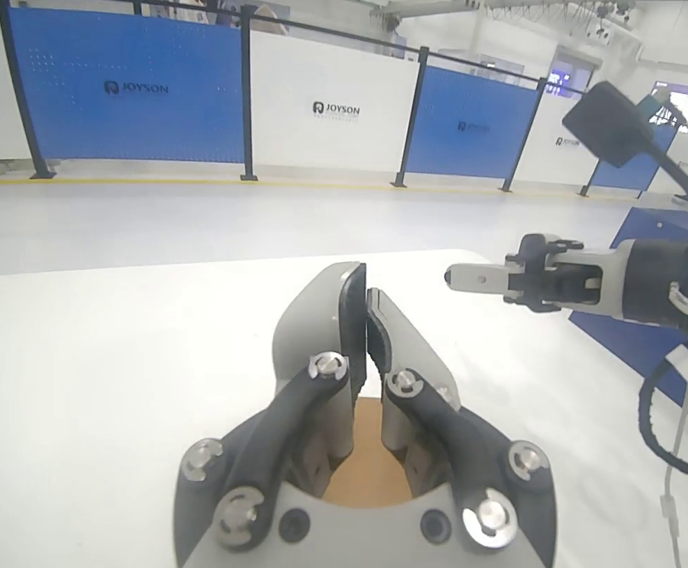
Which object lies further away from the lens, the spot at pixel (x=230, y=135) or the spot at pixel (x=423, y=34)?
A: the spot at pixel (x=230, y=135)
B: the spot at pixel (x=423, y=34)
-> B
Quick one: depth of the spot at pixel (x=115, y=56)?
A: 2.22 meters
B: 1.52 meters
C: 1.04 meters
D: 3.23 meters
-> A
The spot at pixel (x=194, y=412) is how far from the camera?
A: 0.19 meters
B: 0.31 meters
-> B
